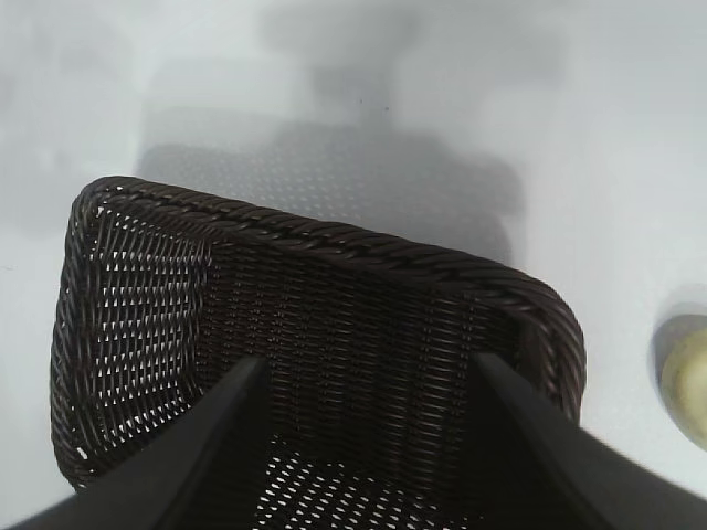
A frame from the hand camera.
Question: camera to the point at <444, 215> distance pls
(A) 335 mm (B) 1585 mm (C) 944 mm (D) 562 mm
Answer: (A)

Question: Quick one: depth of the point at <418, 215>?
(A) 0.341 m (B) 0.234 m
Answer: (A)

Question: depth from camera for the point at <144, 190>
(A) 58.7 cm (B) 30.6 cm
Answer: (B)

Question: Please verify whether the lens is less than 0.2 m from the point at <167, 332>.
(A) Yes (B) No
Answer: (B)

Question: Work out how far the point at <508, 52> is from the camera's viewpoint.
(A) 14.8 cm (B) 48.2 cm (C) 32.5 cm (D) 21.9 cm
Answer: (C)

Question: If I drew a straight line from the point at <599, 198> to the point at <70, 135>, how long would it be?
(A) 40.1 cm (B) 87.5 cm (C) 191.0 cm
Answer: (A)

